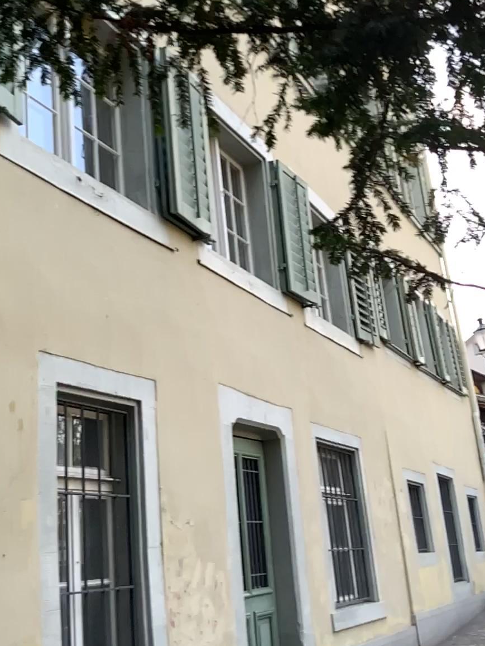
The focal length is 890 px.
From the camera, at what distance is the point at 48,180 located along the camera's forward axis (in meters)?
4.58

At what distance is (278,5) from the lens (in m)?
1.67

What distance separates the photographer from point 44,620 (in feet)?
13.0

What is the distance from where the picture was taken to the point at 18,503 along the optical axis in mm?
3957

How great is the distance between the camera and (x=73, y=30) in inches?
70.4

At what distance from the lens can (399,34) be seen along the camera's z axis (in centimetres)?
80

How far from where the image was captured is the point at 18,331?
4.15 metres

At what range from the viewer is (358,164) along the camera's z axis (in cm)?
194

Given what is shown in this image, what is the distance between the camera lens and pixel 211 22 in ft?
5.81
